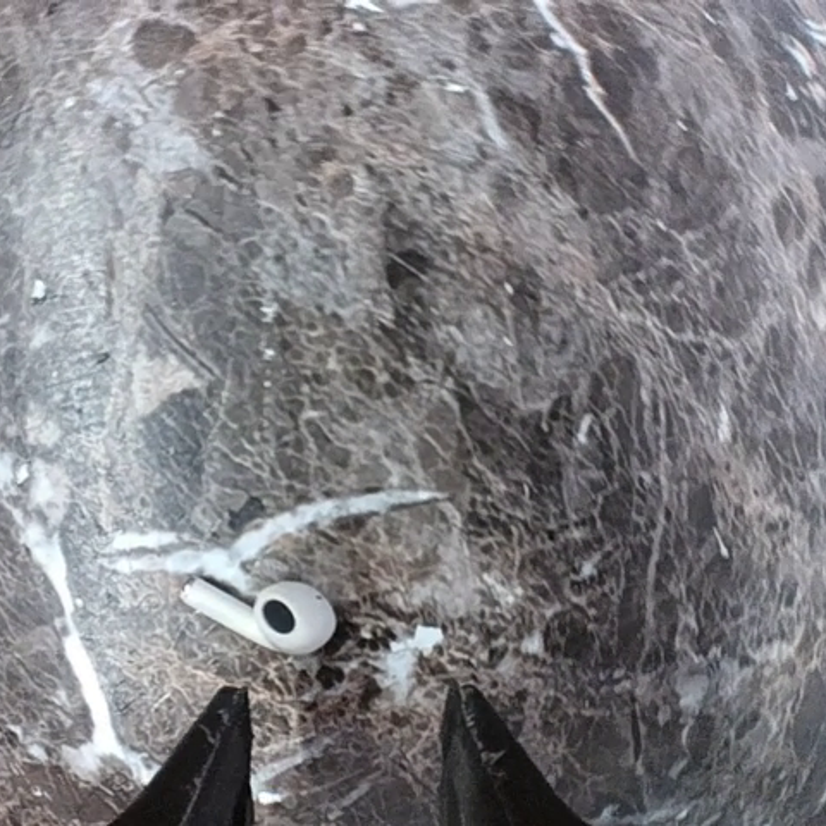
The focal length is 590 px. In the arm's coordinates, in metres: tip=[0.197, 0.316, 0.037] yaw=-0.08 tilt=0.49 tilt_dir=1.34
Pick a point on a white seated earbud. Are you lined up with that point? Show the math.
White seated earbud: at (289, 620)
Where the gripper would land: (338, 661)
Error right in the picture: about -0.010 m
Error up in the picture: about 0.012 m
Picture right, in the arm's axes = (cos(yaw), sin(yaw)) = (cos(-0.08), sin(-0.08)) = (0.997, -0.080)
Picture up, in the arm's axes = (-sin(yaw), cos(yaw)) = (0.080, 0.997)
Move = error right * picture right + error up * picture up = -0.010 * (0.997, -0.080) + 0.012 * (0.080, 0.997) = (-0.009, 0.013) m
New position = tip + move = (0.197, 0.316) + (-0.009, 0.013) = (0.188, 0.329) m
Length of the move = sqrt((-0.009)^2 + 0.013^2) = 0.016 m
Lined up (within 0.02 m)? 0.016 < 0.02, so yes
